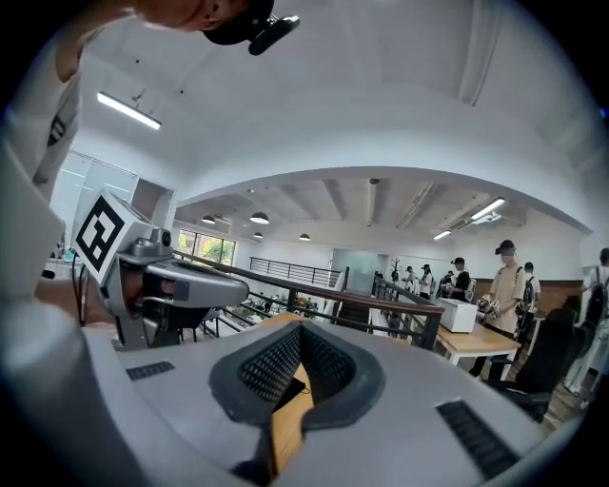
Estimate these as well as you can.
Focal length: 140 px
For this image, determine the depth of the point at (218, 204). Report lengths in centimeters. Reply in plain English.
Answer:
The depth of the point at (218, 204) is 543 cm.
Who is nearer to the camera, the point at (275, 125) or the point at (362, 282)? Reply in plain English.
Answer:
Between the point at (275, 125) and the point at (362, 282), the one more in the foreground is the point at (275, 125).
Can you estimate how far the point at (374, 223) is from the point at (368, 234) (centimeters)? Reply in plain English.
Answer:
The vector from the point at (368, 234) to the point at (374, 223) has a length of 57 cm.
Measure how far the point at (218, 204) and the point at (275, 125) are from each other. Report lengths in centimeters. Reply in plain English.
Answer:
The estimated distance from the point at (275, 125) to the point at (218, 204) is 492 cm.
